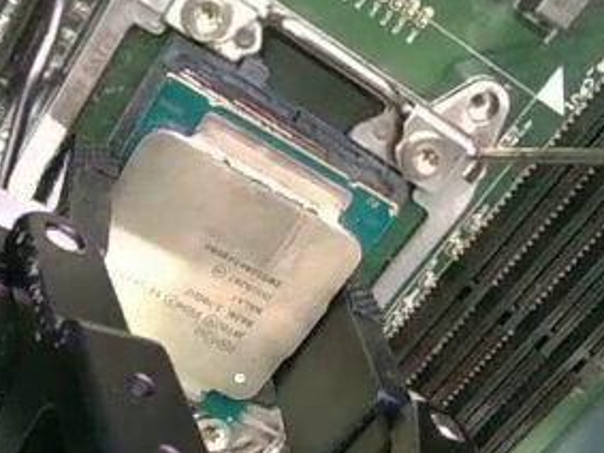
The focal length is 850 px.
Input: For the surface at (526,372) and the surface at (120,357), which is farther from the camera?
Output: The surface at (526,372).
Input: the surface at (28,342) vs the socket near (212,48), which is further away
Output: The socket near (212,48).
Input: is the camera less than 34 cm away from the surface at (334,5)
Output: Yes.
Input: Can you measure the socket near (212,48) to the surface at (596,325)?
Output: Roughly 9.7 cm.
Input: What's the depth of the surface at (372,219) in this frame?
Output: Roughly 16.2 cm.
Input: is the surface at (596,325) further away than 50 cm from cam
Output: No.
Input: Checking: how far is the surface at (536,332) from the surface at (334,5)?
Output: Roughly 7.9 cm.
